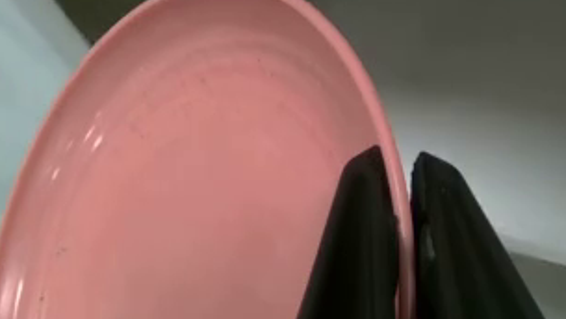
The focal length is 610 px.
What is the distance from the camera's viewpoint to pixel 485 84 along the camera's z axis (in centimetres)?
35.6

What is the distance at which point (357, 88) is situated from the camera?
0.384ft

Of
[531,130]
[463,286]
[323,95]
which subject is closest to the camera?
[463,286]

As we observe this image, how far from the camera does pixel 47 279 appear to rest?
0.20 metres

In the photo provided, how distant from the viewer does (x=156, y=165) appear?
176mm

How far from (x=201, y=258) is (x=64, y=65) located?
0.20 m

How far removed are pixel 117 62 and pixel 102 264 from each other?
0.06m

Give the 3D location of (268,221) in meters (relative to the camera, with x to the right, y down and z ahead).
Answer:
(-0.003, 0.015, 0.147)

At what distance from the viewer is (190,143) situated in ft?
0.55

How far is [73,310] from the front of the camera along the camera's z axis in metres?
0.19

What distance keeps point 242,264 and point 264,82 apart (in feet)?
0.15

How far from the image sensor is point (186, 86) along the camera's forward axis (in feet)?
0.55

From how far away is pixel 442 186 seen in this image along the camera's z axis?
0.11 metres

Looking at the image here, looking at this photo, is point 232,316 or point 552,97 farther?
point 552,97

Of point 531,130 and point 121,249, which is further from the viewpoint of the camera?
point 531,130

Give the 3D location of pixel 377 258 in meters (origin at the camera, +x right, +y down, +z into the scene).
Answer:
(0.014, 0.015, 0.090)

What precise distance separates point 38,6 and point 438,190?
0.25m

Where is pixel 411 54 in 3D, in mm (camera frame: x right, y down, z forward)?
(84, -67, 389)

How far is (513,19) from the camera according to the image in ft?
1.24

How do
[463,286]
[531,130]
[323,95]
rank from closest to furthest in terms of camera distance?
[463,286]
[323,95]
[531,130]

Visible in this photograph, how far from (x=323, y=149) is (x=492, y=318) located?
0.06 meters

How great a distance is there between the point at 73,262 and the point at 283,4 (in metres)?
0.11

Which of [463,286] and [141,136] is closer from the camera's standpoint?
[463,286]
